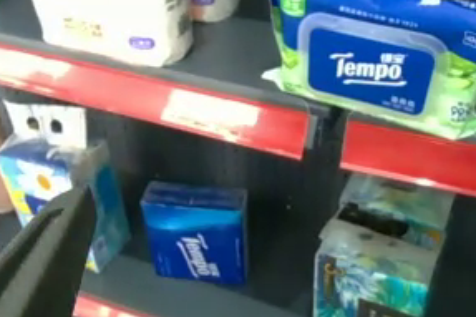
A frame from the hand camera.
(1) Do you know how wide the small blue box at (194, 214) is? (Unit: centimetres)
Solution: 14.5
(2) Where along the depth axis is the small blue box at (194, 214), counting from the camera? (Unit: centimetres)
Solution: 77.7
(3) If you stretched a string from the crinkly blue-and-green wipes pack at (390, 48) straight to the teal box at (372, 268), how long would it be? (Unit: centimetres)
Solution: 28.2
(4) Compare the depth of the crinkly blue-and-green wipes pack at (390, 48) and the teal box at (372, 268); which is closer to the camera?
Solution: crinkly blue-and-green wipes pack
